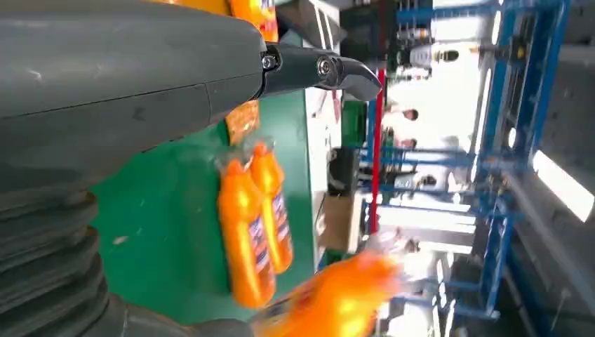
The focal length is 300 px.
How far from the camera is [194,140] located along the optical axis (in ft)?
1.46

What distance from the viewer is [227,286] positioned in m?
0.54

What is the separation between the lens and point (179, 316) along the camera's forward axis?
42.8cm
